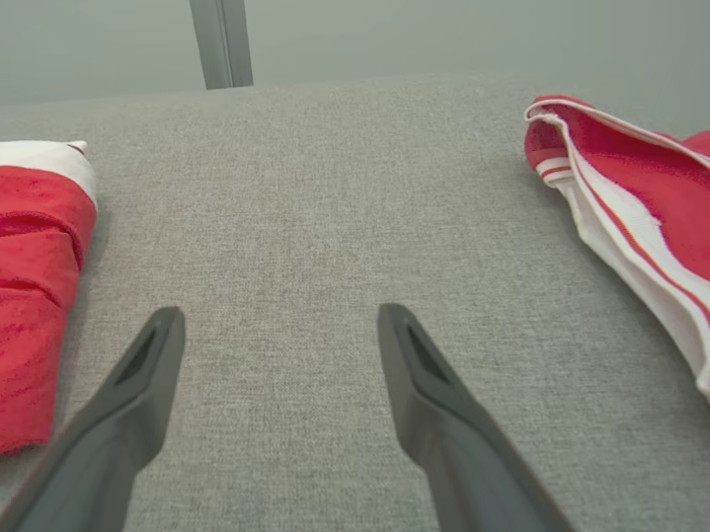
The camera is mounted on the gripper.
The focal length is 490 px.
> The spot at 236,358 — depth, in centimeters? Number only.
18.4
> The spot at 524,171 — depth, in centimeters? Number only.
28.7
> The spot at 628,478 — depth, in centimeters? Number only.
16.5
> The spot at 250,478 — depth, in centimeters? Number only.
15.4
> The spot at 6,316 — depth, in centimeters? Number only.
15.6
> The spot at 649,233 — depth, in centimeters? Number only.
21.9
